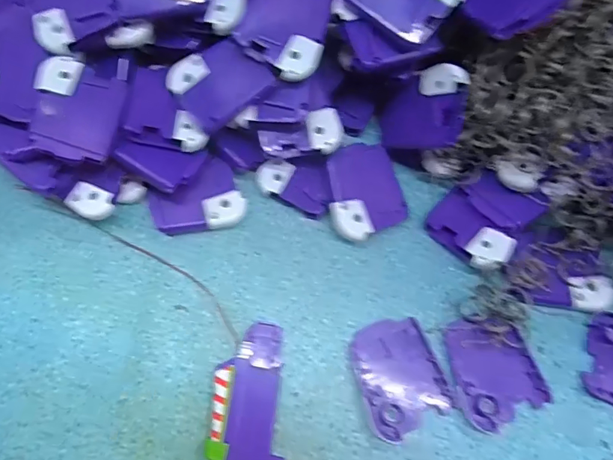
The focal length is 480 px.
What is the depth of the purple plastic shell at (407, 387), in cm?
29.2
